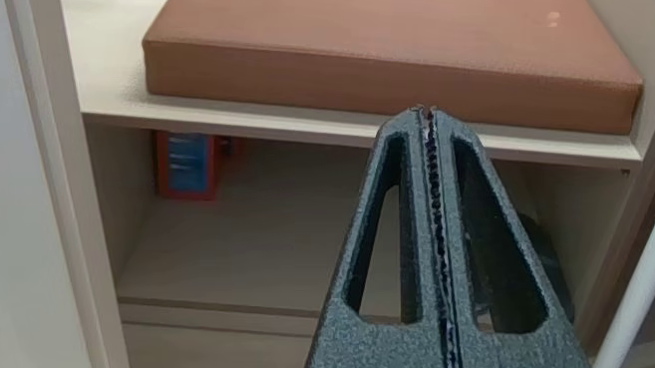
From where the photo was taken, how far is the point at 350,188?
131.6 cm

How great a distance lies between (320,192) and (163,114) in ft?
1.608

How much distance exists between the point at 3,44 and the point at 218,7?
46.5 cm

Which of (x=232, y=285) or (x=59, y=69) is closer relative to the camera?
(x=59, y=69)

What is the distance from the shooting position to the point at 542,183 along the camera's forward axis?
1.275 metres

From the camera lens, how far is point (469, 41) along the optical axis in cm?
92.7

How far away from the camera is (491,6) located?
1.040m

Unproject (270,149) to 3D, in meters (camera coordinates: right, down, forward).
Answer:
(-0.122, -0.075, 1.396)

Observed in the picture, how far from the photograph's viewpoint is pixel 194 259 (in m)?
1.180

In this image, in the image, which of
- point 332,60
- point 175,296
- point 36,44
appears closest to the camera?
point 36,44

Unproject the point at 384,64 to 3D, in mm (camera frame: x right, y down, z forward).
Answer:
(77, -162, 868)

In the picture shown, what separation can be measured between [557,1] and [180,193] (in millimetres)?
784

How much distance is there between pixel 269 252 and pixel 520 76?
56.8 cm

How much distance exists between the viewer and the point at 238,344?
3.639 feet

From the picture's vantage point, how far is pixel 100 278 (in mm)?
708

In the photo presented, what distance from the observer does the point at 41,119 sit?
56.5 centimetres

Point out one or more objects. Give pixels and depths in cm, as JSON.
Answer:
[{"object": "brown cushion", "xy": [389, 28], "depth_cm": 93.5}]

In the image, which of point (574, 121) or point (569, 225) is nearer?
point (574, 121)
